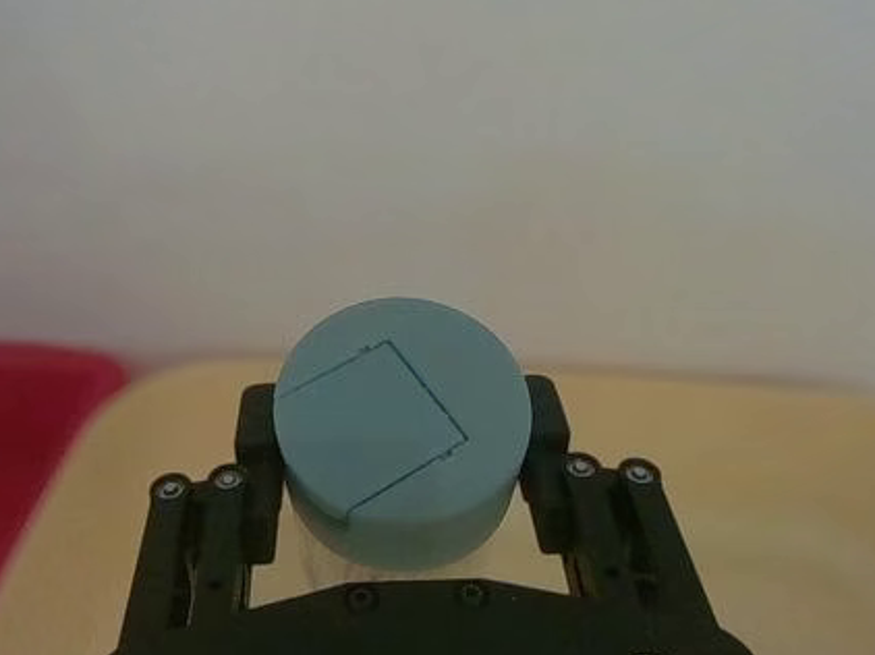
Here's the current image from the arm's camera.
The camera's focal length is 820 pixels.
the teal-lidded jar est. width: 4.9 cm
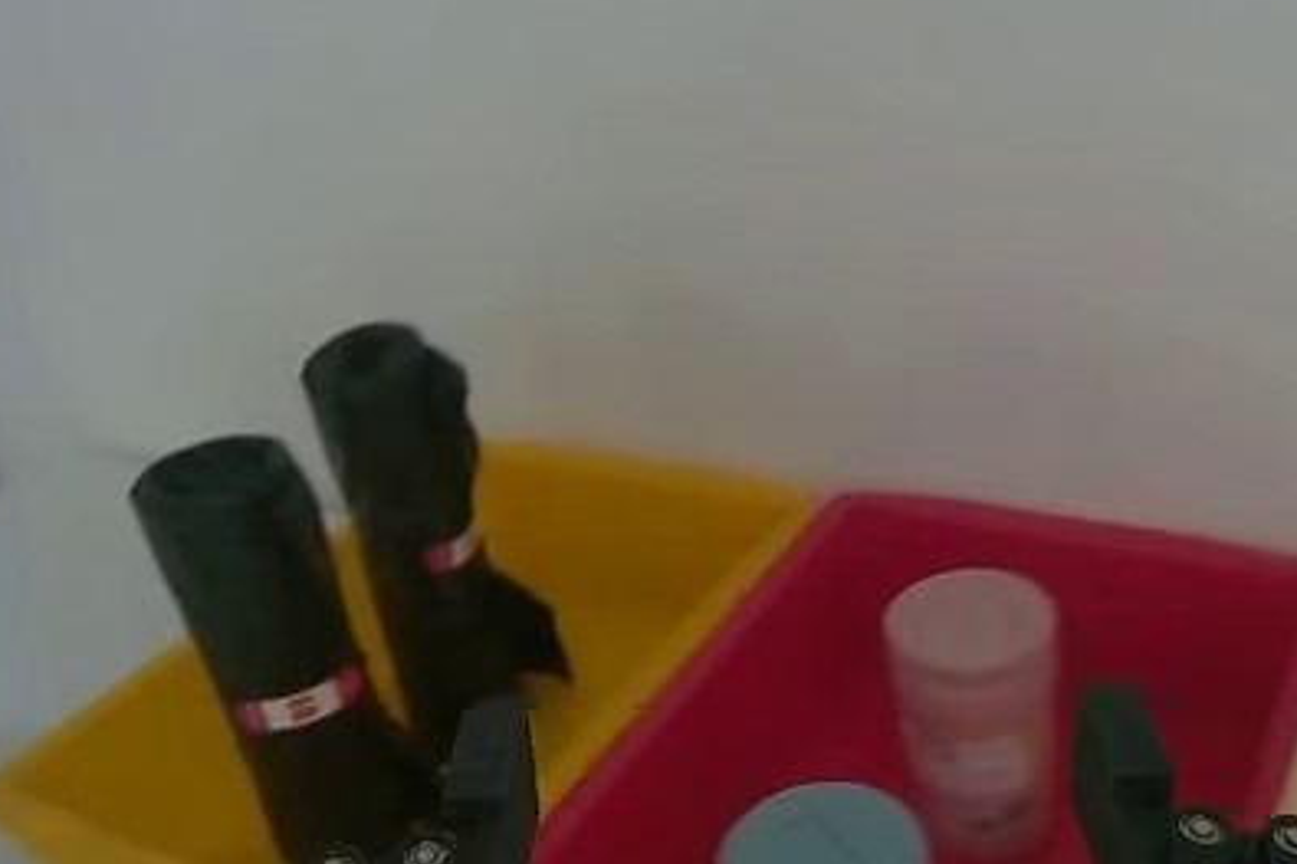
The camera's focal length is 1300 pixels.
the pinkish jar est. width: 4.8 cm
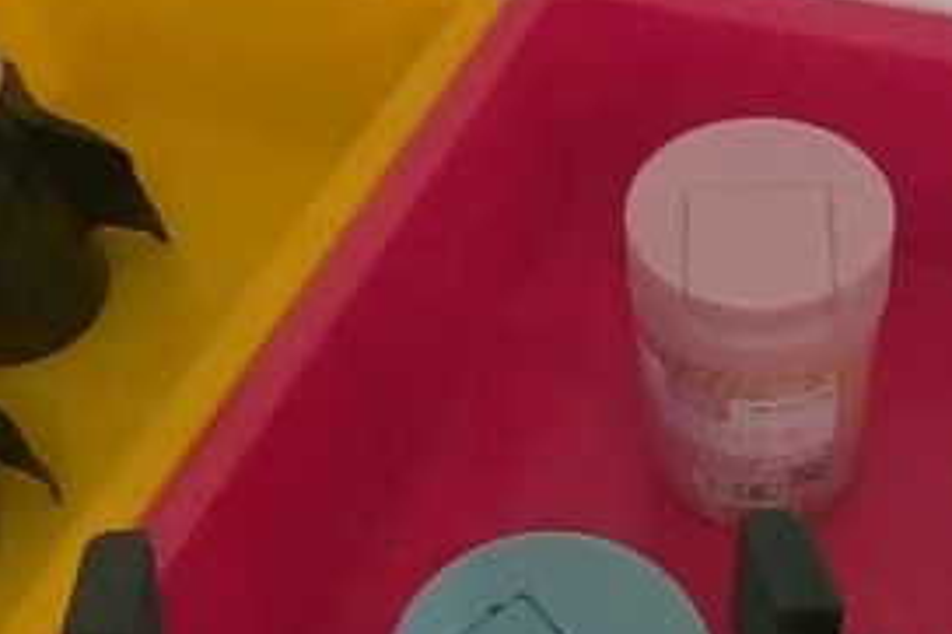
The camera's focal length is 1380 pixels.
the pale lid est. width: 4.8 cm
